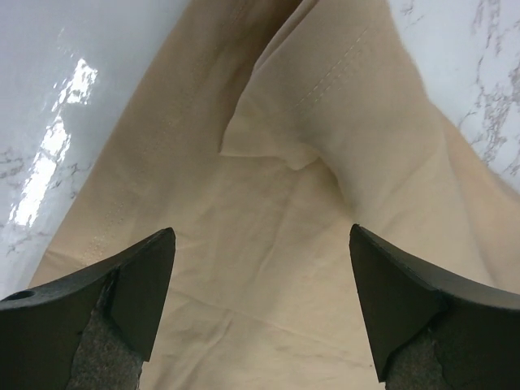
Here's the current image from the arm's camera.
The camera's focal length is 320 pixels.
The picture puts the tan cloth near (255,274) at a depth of 8 inches.
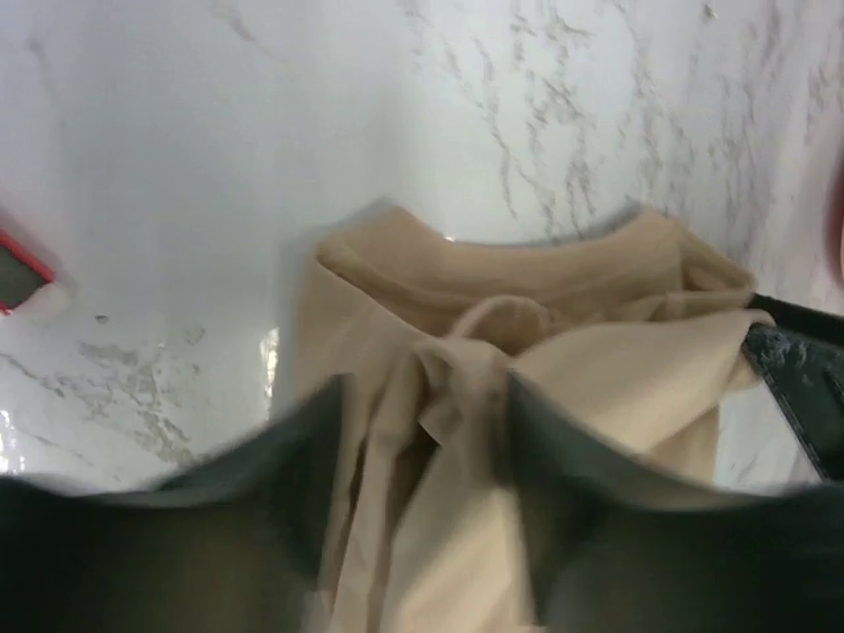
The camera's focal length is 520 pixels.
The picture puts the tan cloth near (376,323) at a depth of 7 inches.
